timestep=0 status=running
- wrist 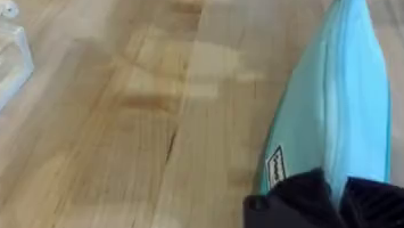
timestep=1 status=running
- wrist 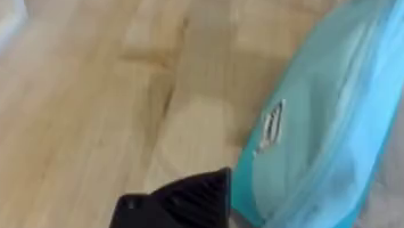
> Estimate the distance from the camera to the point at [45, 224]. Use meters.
approximately 0.237m
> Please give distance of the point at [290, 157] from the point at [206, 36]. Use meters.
approximately 0.170m
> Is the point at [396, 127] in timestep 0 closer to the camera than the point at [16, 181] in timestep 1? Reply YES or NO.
NO
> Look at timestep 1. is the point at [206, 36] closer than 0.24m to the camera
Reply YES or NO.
NO
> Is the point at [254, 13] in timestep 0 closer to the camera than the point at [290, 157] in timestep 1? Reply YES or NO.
NO
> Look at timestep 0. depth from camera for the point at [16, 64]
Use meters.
approximately 0.340m
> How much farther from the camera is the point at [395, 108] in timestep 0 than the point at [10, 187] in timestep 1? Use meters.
0.106m
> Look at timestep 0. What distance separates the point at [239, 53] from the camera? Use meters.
approximately 0.392m
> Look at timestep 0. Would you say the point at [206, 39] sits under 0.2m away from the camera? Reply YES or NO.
NO
